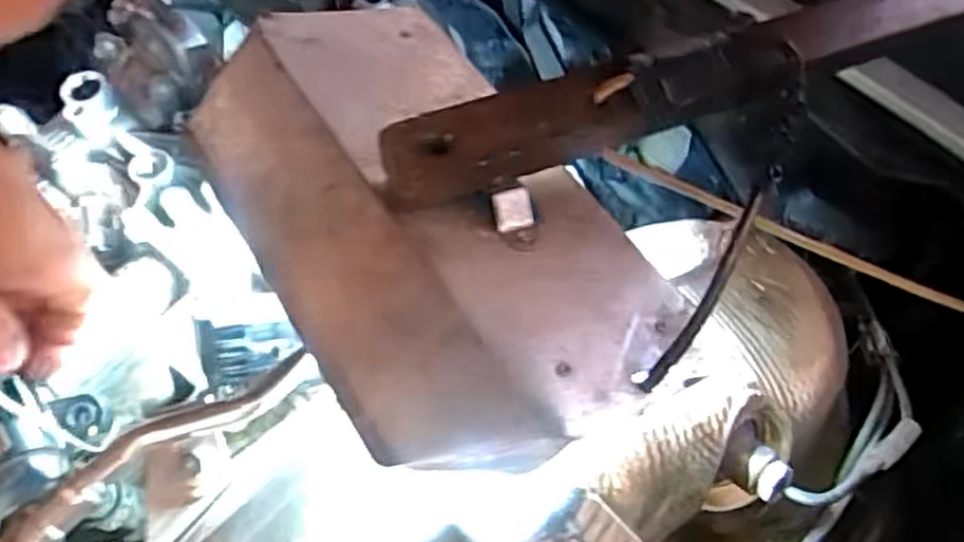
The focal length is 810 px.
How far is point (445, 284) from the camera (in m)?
0.301
